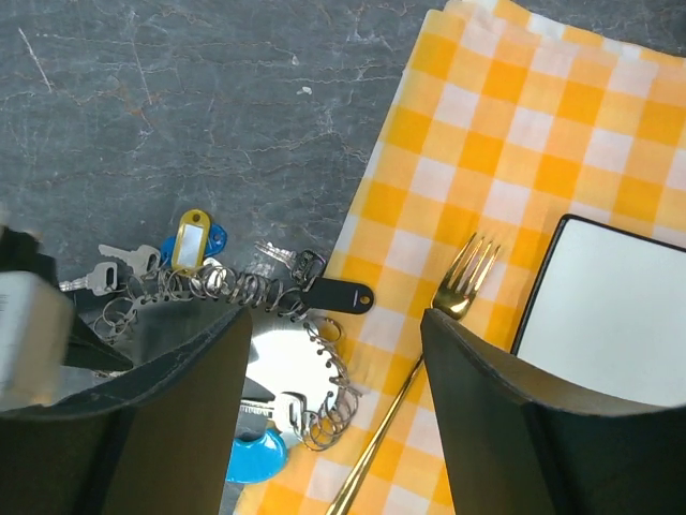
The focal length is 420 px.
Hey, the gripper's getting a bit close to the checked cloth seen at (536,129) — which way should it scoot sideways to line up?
Right

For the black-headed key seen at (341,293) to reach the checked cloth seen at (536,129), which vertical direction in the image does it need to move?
Up

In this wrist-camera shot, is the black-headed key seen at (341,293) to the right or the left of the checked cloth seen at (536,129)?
Left

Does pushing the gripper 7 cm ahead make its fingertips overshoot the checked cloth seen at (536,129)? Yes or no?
No

